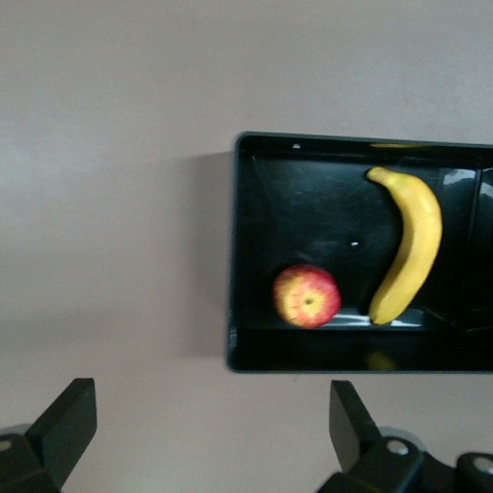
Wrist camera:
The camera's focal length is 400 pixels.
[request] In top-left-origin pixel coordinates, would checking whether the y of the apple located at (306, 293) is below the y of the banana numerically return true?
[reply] no
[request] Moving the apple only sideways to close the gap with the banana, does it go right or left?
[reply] right
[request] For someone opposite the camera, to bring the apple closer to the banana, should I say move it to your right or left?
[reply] left
